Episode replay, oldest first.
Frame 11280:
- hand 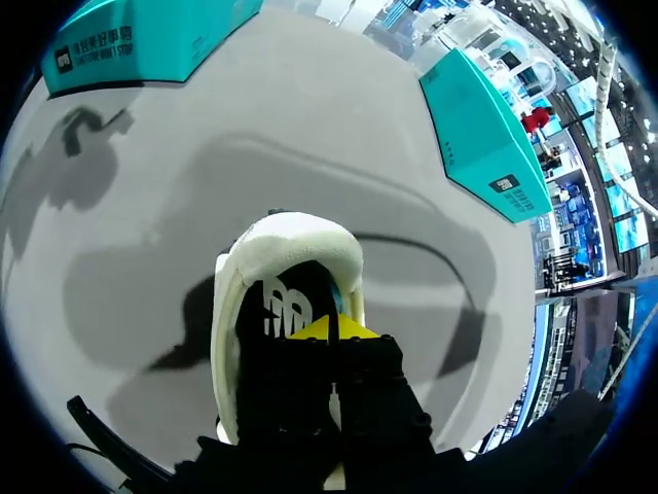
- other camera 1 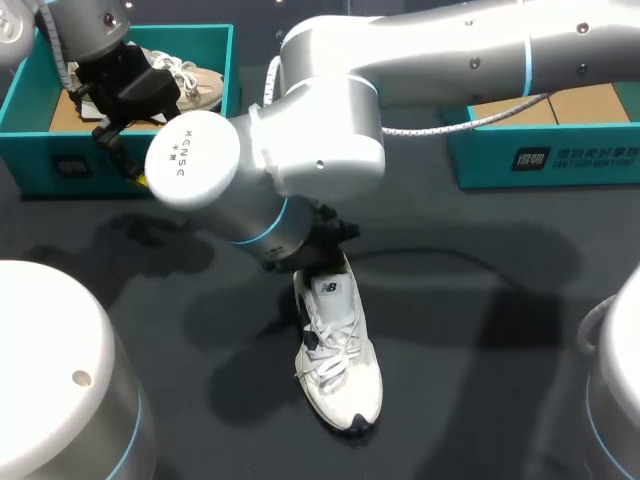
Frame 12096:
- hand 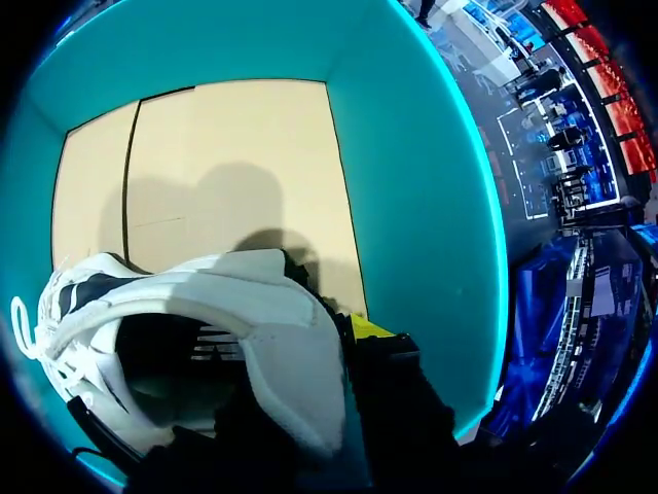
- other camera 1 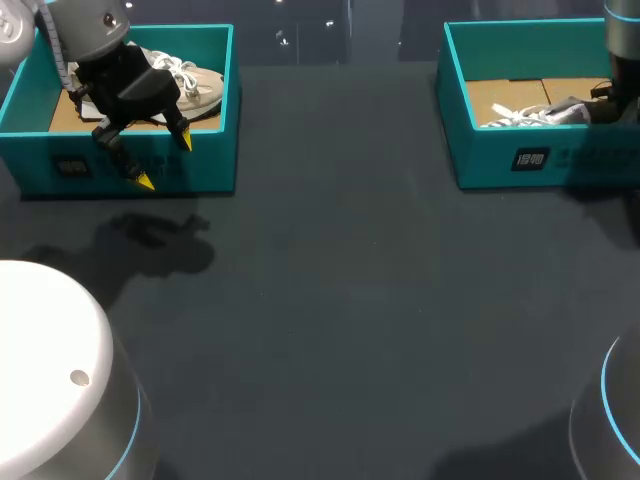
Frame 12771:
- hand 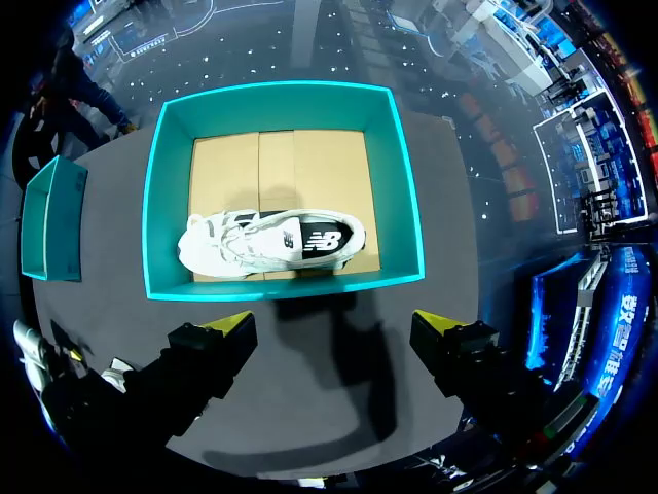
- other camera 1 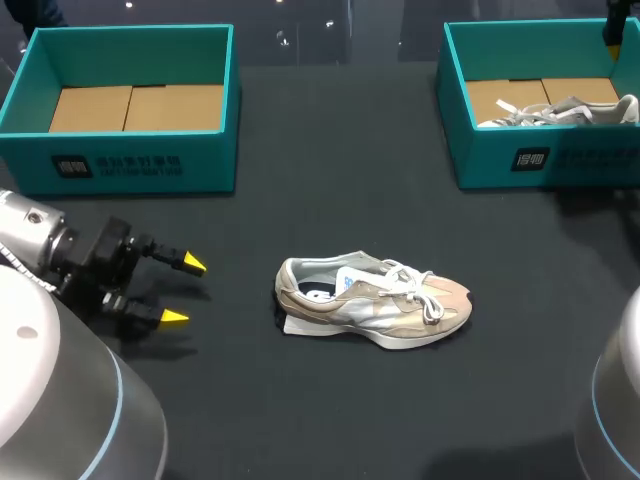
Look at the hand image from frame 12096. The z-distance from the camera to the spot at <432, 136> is 9.5 cm.
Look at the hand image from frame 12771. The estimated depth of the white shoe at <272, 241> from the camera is 27.2 cm.
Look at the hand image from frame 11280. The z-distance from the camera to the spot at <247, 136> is 19.1 cm.
